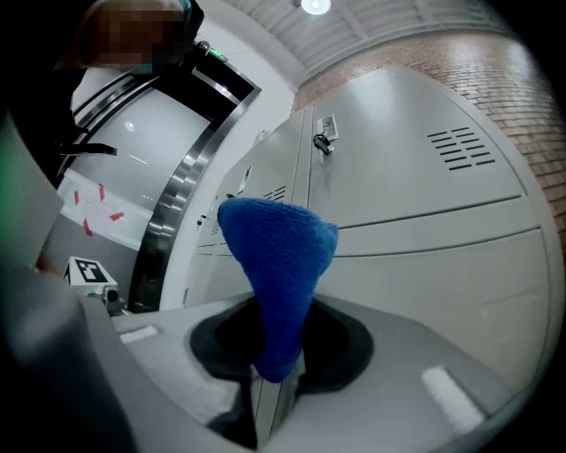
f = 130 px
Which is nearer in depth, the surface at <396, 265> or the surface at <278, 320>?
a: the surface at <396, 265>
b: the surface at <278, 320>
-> b
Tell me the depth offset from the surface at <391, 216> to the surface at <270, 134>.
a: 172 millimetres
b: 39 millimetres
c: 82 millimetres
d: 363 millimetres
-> d
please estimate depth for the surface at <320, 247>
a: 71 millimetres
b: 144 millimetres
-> a
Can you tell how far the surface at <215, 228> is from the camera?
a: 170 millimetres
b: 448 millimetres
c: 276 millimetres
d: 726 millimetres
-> b
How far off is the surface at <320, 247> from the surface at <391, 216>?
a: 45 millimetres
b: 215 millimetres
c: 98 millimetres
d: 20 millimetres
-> c
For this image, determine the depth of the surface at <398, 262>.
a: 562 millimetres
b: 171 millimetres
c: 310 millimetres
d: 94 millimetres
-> d
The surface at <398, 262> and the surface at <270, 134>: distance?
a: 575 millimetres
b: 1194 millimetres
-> a
